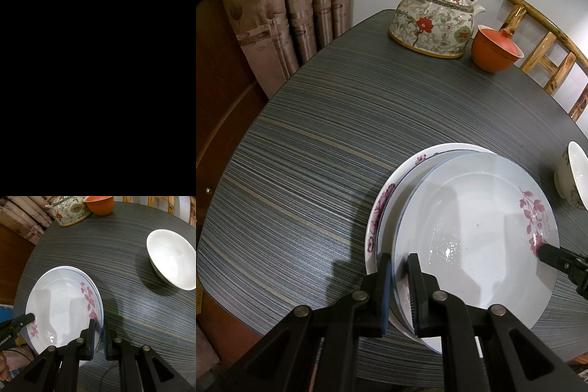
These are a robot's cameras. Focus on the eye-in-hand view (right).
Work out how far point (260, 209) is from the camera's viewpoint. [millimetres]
about 151 millimetres

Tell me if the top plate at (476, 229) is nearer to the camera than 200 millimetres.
yes

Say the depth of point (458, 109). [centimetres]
about 21.5 centimetres

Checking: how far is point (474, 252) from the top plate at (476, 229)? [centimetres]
about 2.0 centimetres

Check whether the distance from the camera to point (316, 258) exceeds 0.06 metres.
yes

